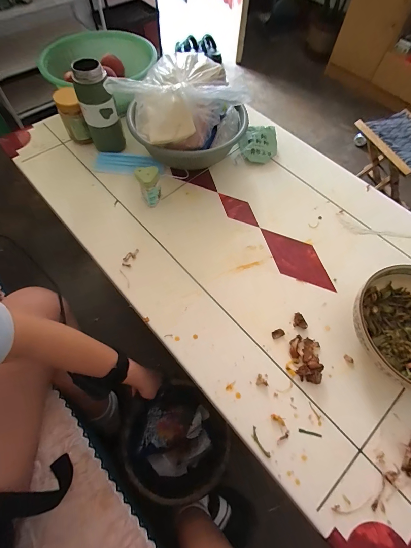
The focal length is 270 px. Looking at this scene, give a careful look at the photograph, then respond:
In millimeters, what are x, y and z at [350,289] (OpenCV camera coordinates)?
(293, 32, 540)

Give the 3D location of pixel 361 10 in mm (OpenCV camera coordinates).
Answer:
(771, -1301, 1368)

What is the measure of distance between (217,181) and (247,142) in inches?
5.06

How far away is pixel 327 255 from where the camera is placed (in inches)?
22.73

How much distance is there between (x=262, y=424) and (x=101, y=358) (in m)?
0.280

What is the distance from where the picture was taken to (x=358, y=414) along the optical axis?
43.5 centimetres

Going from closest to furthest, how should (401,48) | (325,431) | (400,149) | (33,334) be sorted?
(33,334) → (325,431) → (400,149) → (401,48)

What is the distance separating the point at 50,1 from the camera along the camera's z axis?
3.764ft

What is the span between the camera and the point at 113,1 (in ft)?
4.824

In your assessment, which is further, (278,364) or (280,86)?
(280,86)

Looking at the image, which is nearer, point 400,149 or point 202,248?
point 202,248

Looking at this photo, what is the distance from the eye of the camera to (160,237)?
630 mm

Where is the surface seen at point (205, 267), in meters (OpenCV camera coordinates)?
(0.000, -0.014, 0.574)

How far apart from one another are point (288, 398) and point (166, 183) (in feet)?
1.725

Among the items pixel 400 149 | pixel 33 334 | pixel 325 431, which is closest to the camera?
pixel 33 334

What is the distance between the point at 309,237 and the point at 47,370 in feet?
2.032

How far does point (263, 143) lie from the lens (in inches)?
27.32

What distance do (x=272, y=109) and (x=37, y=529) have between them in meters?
1.838

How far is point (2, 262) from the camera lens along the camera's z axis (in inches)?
41.56

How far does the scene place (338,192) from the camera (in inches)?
26.76

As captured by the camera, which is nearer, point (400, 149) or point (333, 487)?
point (333, 487)

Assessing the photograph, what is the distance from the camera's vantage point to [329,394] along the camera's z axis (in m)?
0.448

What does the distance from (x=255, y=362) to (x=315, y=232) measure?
0.326 meters
